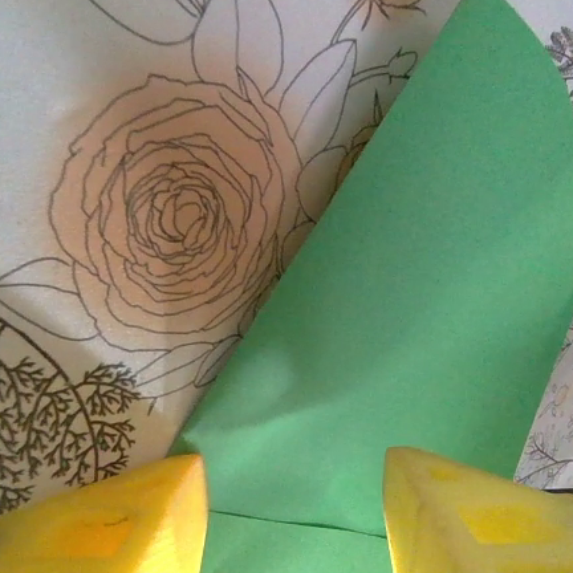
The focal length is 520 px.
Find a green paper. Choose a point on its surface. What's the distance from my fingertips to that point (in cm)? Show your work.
Where the fingertips would meet: at (294, 475), depth ~ 9.4 cm
Green paper: at (410, 330), depth ~ 11.1 cm
Forward = object depth - fingertip depth = 11.1 - 9.4 = 1.7 cm
Right of the fingertips ~ 2.5 cm
Down from the fingertips ~ -2.5 cm
Distance = sqrt(forward**2 + right**2 + down**2) = sqrt(1.7**2 + 2.5**2 + (-2.5)**2) = 3.9 cm
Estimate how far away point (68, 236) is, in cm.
6.8
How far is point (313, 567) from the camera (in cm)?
11.4
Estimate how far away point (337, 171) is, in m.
0.092
